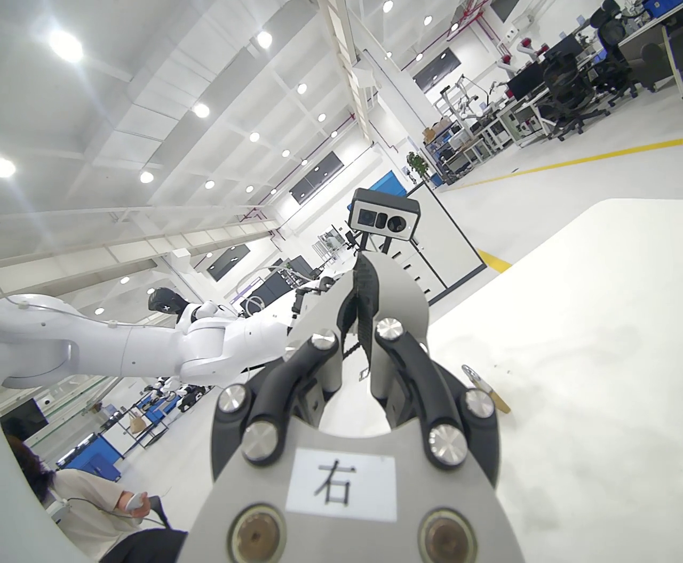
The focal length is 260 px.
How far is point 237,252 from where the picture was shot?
607.4cm

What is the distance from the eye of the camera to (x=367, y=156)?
607.4cm

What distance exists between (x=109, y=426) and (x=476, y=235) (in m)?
6.99

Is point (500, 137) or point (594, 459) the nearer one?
point (594, 459)

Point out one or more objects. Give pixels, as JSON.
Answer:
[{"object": "lock", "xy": [497, 399]}]

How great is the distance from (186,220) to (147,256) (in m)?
1.09

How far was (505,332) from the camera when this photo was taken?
0.38 meters

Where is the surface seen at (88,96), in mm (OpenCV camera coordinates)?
(-2717, -1782, 2292)

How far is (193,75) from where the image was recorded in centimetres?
293.7

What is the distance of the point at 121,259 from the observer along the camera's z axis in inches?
158.93

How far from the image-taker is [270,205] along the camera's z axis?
6.41 meters

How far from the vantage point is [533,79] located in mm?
3784

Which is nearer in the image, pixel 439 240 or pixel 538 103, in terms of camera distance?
pixel 439 240

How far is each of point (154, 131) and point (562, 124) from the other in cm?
588.6

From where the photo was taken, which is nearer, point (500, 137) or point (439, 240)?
point (439, 240)

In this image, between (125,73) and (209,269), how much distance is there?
14.194 feet

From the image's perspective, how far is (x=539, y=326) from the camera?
1.122ft

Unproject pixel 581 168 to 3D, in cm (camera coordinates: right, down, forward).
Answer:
(226.7, -96.4, 235.3)
